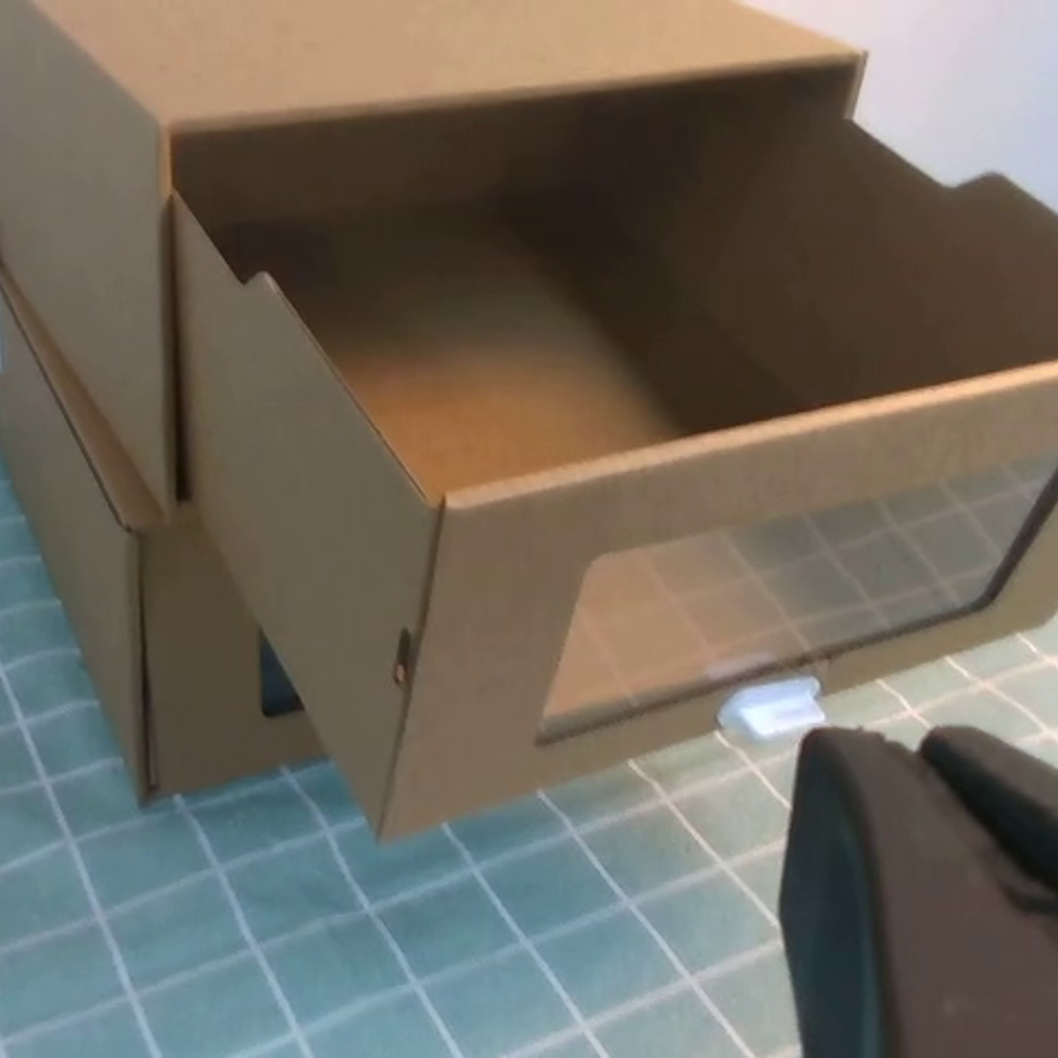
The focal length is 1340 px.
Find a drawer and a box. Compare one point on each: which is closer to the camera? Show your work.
Drawer: at (845, 486), depth ≈ 37.6 cm
Box: at (192, 695), depth ≈ 51.9 cm
Depths: 37.6 < 51.9
Closer: drawer
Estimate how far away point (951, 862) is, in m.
0.092
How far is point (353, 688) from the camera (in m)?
0.377
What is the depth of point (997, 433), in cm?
39.5
